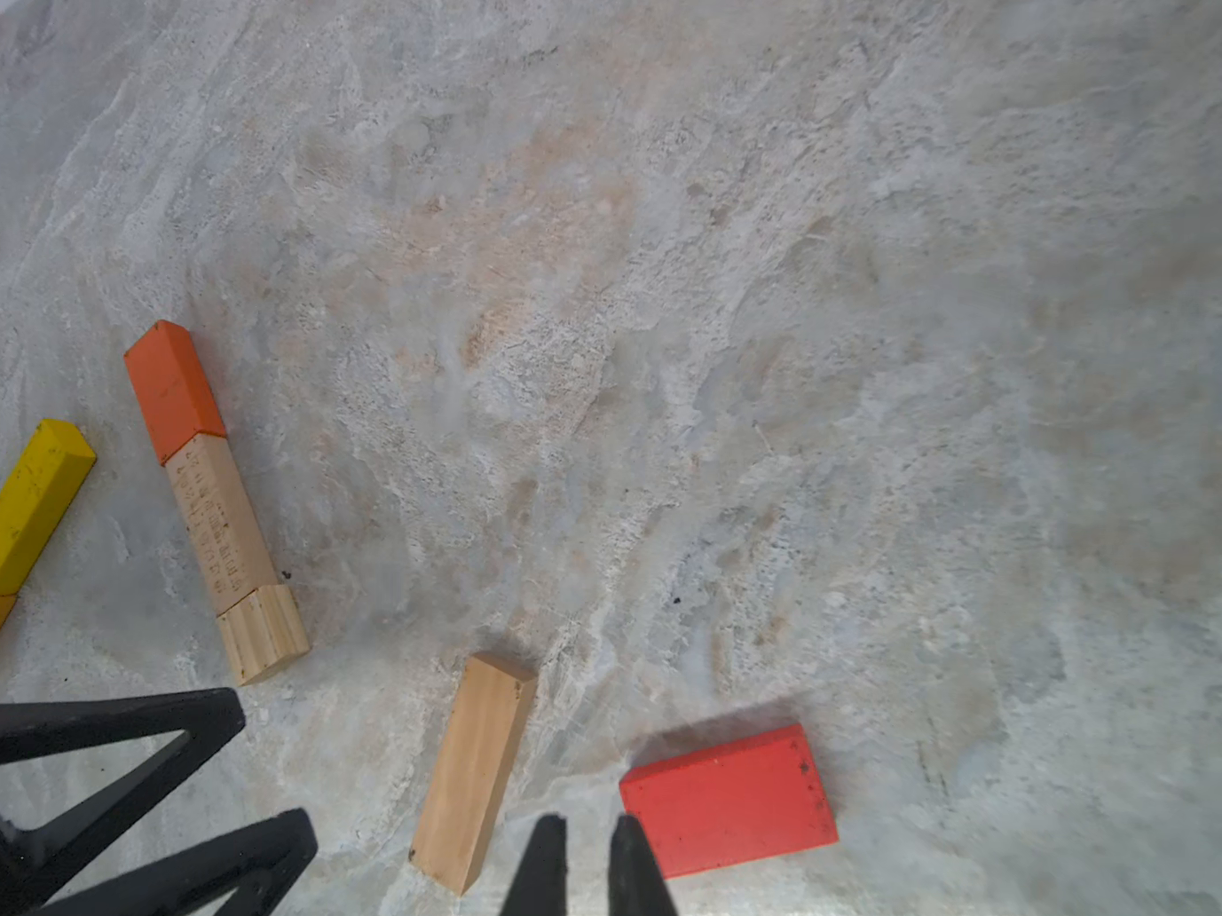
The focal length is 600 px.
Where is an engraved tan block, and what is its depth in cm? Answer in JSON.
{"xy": [237, 570], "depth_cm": 25.6}
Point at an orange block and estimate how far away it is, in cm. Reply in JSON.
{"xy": [166, 374], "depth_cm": 27.9}
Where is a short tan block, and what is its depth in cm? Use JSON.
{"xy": [498, 689], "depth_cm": 21.5}
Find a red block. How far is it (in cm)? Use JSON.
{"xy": [729, 803], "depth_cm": 18.4}
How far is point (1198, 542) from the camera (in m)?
0.16
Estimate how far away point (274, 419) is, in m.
0.27
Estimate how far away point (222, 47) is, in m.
0.30
